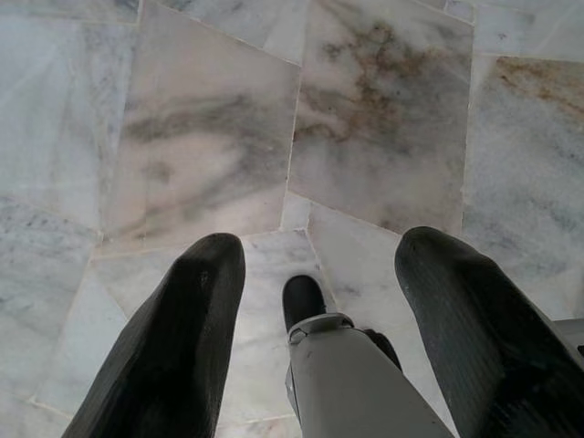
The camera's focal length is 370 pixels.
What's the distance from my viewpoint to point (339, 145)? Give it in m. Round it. About 0.69m.
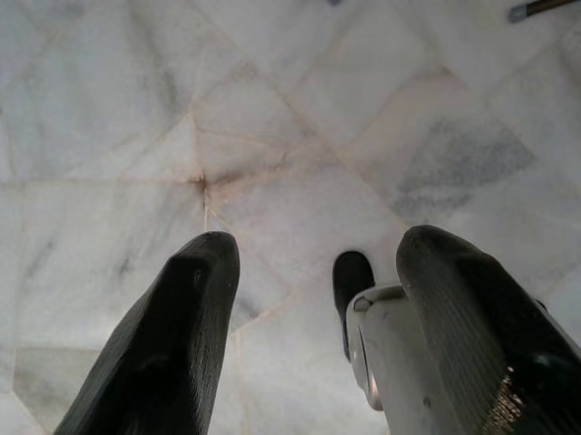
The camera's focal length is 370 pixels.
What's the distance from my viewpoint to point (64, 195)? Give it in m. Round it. About 0.72m.
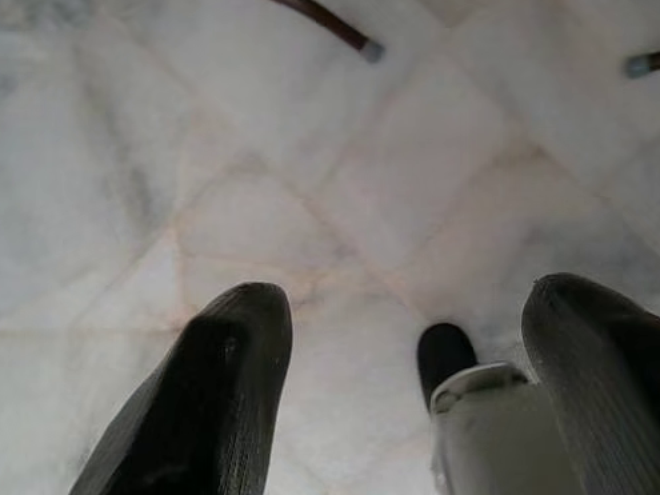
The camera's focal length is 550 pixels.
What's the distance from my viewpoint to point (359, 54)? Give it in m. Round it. About 0.72m.
